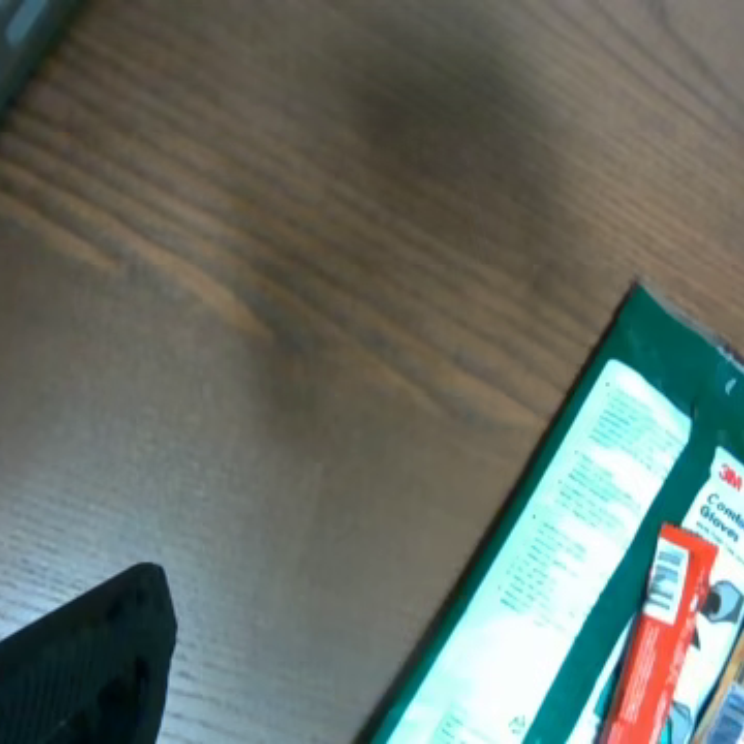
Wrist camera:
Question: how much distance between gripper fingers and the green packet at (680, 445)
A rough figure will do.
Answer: 24cm

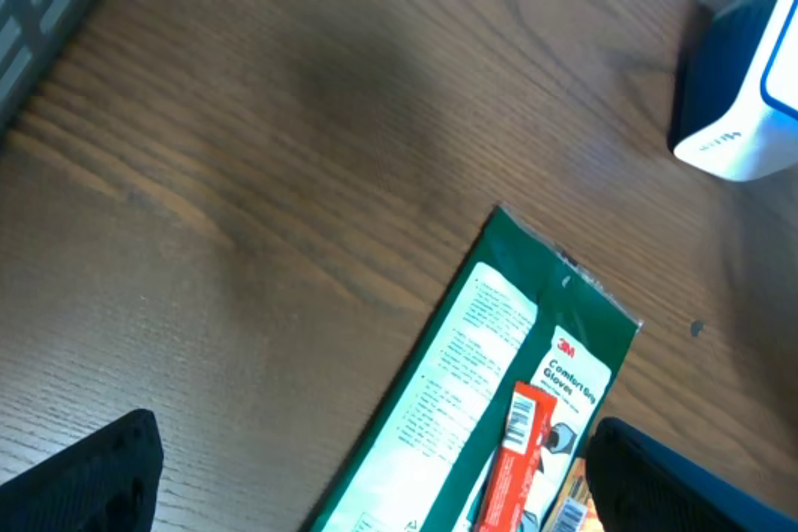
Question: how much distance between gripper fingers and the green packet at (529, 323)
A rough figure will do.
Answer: 24cm

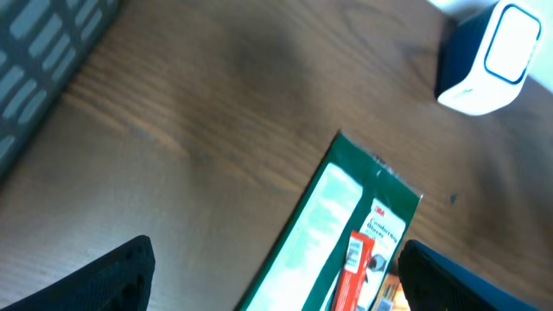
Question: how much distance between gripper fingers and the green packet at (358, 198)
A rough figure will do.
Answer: 24cm

